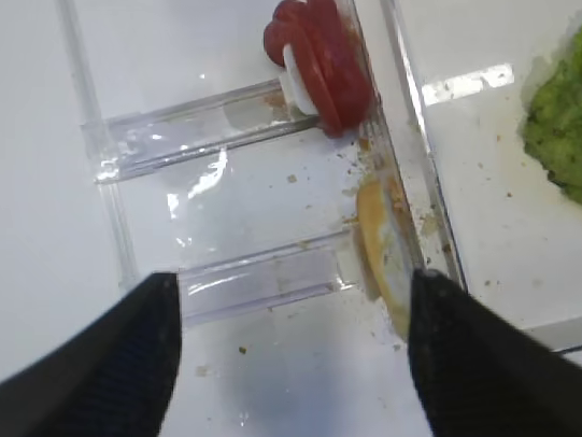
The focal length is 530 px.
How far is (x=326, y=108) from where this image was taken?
0.899 ft

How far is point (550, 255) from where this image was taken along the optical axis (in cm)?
31.5

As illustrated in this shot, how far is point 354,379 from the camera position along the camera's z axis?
1.068 ft

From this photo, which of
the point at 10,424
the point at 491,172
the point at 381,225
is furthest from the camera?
the point at 491,172

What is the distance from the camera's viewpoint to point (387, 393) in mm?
324

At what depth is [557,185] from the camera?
1.026 feet

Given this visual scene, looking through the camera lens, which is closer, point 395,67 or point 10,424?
point 10,424

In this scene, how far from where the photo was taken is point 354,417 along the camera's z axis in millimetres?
326

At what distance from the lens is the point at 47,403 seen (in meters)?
0.07

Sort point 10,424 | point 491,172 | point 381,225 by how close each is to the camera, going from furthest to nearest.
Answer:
point 491,172 → point 381,225 → point 10,424

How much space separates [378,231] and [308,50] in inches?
4.01

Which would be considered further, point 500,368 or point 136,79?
point 136,79

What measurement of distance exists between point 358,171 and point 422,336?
8.66 inches

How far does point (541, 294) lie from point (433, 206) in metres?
0.08

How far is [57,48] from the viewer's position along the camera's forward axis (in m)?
0.34

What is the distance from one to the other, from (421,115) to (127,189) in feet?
0.62

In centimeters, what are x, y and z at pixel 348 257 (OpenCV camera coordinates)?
(3.5, 2.4, 32.4)

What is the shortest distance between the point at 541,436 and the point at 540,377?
12mm

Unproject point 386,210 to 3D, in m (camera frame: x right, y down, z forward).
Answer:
(0.044, -0.004, 0.242)

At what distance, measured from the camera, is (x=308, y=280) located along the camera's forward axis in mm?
326

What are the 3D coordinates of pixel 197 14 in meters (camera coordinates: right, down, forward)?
(-0.059, -0.129, 0.329)

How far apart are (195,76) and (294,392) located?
0.670 ft

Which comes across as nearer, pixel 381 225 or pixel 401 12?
pixel 381 225
